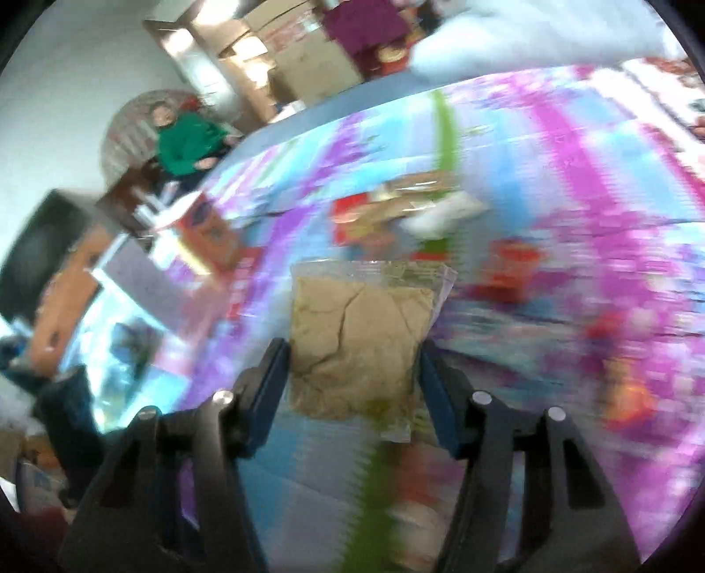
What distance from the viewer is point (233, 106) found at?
2109mm

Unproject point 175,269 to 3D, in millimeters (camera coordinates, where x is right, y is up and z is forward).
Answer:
(-432, 24, 579)

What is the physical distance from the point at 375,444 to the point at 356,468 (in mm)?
25

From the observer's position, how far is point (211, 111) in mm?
1806

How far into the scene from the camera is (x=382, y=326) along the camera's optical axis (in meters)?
0.114

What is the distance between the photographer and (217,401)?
0.239 feet

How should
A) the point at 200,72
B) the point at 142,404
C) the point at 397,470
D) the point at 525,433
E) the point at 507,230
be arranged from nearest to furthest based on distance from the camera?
the point at 525,433
the point at 397,470
the point at 507,230
the point at 142,404
the point at 200,72

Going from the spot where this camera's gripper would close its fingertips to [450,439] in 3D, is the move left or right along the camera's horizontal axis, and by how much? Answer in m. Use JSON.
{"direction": "right", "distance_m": 0.030}

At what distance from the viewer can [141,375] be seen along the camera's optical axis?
1.135ft

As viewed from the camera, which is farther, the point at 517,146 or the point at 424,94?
the point at 424,94

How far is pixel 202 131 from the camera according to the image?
4.964ft

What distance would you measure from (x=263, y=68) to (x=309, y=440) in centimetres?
460.0

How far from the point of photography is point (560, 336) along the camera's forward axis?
0.155 meters

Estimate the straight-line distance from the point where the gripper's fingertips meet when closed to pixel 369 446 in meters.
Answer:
0.101

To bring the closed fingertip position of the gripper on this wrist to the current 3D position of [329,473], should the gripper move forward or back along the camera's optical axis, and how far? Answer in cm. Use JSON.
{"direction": "forward", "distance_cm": 4.2}

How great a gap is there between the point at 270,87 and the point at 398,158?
169.12 inches

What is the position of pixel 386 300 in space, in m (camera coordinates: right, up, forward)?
(0.017, -0.009, 0.117)

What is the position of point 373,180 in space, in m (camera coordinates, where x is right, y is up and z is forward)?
(0.041, 0.153, 0.400)

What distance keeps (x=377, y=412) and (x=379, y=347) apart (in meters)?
0.029

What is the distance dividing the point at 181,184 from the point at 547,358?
6.757 ft

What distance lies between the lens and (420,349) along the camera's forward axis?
0.358 ft

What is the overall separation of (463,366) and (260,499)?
0.211m

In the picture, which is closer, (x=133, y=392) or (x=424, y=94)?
(x=133, y=392)

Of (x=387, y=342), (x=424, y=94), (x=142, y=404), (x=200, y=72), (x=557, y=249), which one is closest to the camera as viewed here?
(x=387, y=342)

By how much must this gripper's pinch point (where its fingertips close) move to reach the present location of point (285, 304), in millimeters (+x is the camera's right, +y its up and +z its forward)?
(-76, 6, 188)

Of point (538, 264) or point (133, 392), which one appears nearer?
point (538, 264)

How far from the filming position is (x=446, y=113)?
0.453 meters
